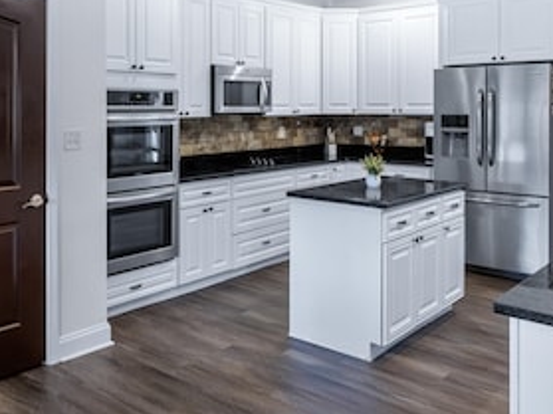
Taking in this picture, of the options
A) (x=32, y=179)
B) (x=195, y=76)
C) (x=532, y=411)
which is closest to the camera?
(x=532, y=411)

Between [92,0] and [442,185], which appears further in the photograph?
[442,185]

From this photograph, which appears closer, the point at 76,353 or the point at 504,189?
the point at 76,353

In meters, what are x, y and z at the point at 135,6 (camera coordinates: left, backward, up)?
(0.99, -4.14, 1.41)

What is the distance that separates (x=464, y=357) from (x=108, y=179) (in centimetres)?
238

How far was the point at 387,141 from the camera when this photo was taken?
6.87m

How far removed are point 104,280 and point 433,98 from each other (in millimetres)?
3670

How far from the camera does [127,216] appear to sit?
418cm

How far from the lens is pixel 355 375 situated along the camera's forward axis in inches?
139

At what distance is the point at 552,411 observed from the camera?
1802mm

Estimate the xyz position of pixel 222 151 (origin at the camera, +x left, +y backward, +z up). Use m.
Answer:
(0.53, -5.90, 0.54)

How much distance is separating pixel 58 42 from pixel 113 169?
105cm

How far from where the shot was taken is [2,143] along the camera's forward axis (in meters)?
3.04

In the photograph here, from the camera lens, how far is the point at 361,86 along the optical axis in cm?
662

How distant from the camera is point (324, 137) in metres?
7.22

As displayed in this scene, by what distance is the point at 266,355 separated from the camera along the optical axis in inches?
147

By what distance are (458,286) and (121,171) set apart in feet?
8.00

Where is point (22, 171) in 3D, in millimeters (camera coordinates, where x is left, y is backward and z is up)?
(1355, -3152, 187)

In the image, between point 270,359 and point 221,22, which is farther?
point 221,22

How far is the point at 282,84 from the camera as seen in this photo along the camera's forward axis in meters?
5.98

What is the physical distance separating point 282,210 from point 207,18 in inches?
72.1

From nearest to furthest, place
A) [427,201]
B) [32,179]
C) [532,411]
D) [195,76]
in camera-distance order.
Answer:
[532,411]
[32,179]
[427,201]
[195,76]

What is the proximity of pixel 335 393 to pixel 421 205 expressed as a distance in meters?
1.26
